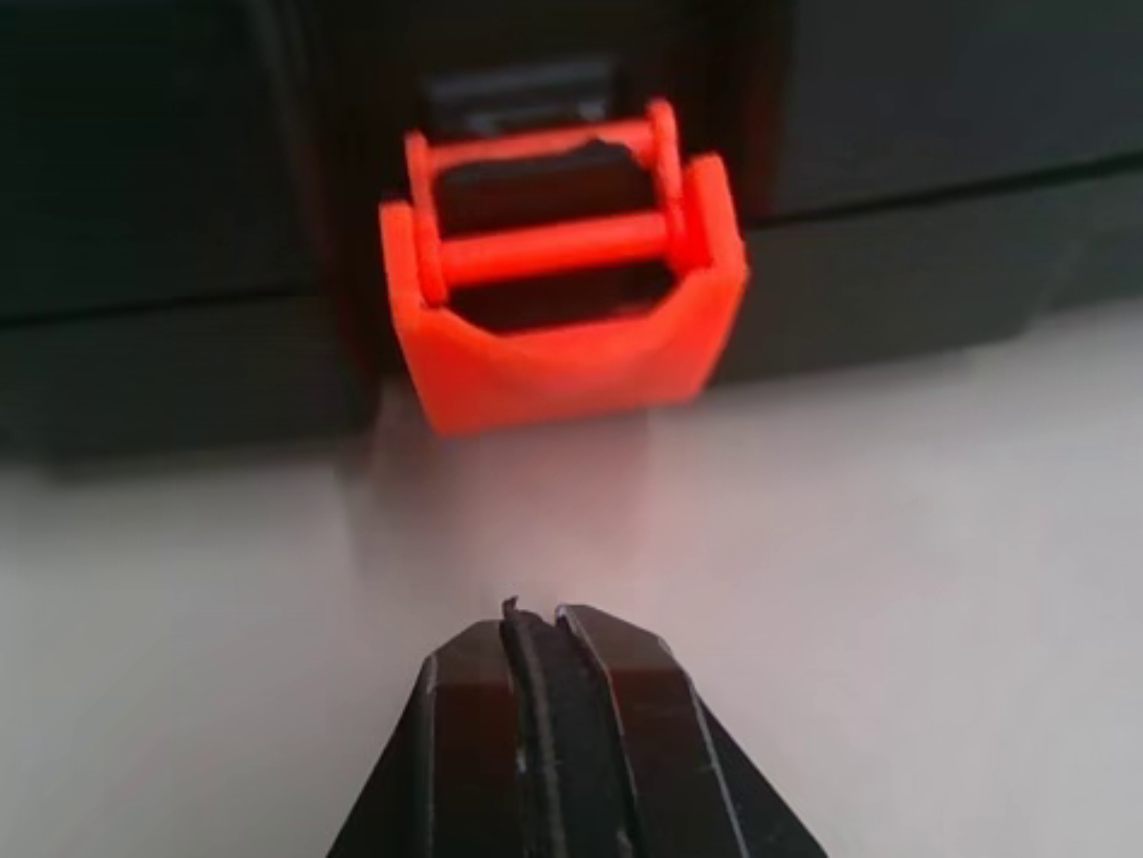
What's the camera's distance to the orange latch at (483, 379)? Answer in a sentence.

Its depth is about 8.0 cm.

For a two-finger grasp, how wide is the orange latch at (483, 379)? Tell me briefly.

2.8 cm

